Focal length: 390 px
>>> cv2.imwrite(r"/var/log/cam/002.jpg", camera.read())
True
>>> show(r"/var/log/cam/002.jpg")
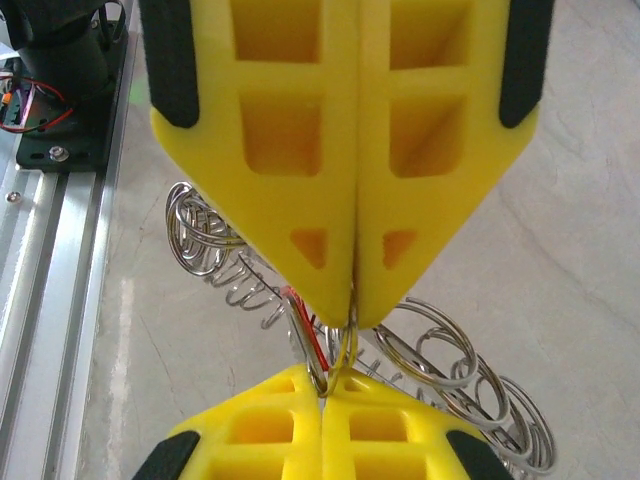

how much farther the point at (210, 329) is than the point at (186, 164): 23.6 cm
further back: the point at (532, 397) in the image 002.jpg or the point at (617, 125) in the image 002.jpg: the point at (617, 125) in the image 002.jpg
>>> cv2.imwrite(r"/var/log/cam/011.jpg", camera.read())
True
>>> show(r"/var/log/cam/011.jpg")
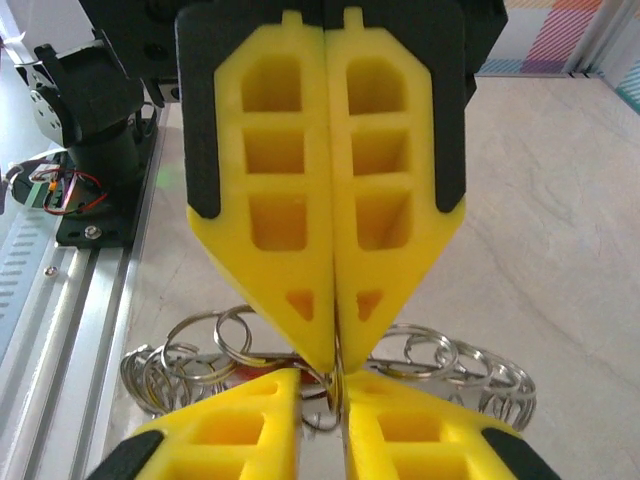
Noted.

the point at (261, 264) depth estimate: 6.9 cm
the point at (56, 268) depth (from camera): 35.4 cm
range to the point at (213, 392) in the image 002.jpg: 26.5 cm
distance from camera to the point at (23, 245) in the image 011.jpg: 37.0 cm
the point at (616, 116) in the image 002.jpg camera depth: 45.6 cm
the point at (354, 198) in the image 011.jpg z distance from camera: 7.0 cm
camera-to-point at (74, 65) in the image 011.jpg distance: 30.6 cm
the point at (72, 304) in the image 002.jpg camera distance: 28.1 cm
